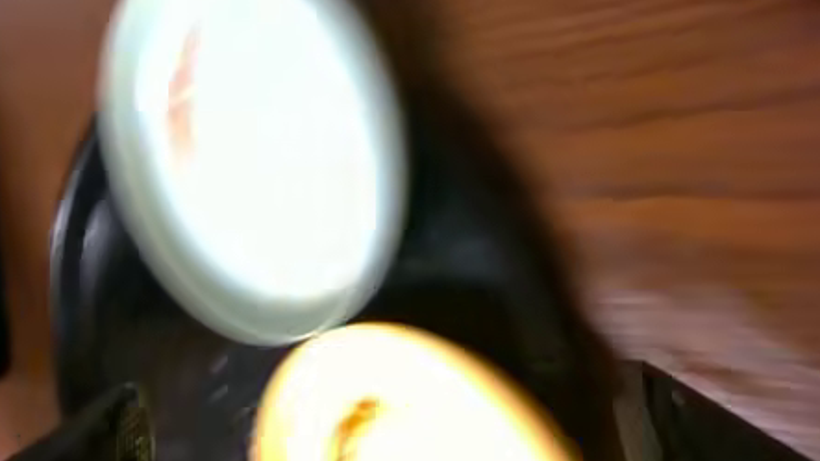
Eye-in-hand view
If the robot kept only the right half of the image, would the mint plate at <256, 136> still be visible? Answer: No.
If this photo were cut into a left photo and a right photo, which one, left or right, would the mint plate at <256, 136> mostly fit into? Answer: Left.
